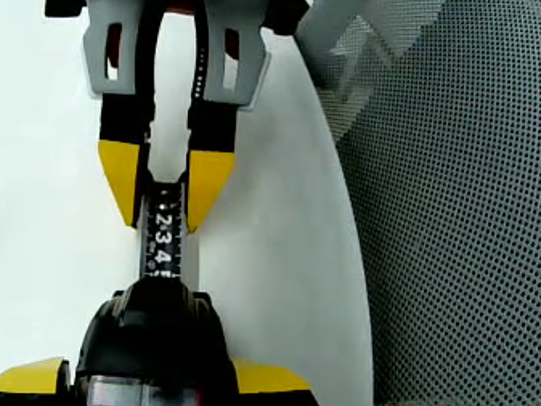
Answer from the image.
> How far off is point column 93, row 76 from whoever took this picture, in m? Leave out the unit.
0.138
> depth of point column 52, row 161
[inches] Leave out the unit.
7.3
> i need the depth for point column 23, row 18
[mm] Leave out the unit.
268
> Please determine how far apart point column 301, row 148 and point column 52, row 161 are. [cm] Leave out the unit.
16.9
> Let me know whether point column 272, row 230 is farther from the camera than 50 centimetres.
no
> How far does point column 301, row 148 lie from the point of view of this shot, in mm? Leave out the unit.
237
